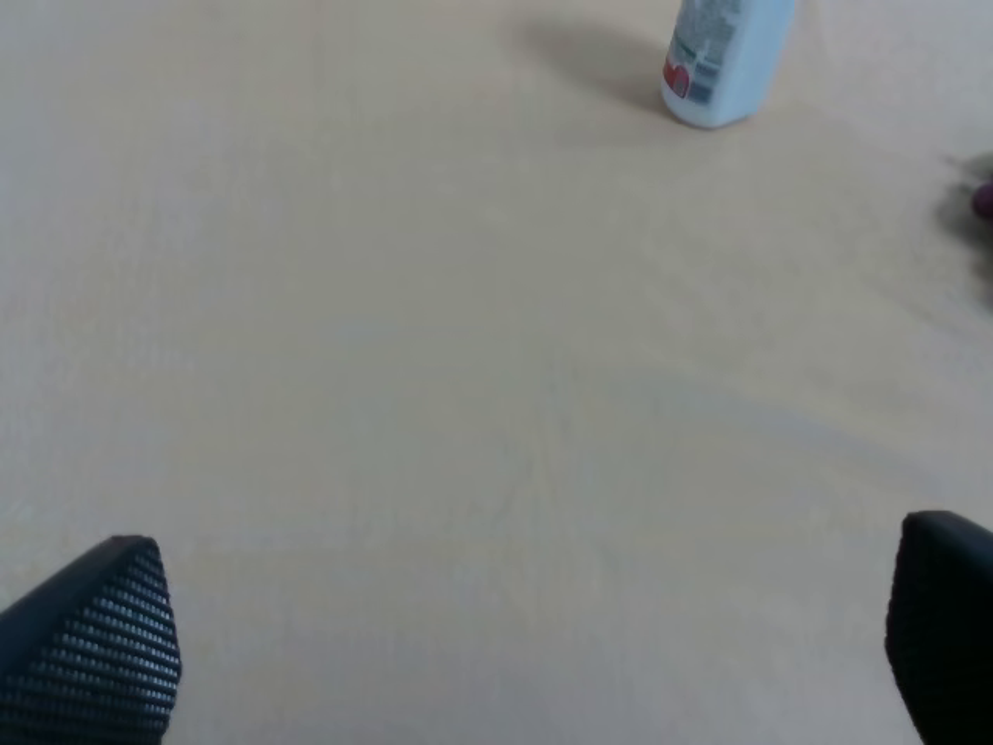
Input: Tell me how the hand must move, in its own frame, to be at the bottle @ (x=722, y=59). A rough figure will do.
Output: 116 mm to the right; 25 mm up; 418 mm forward
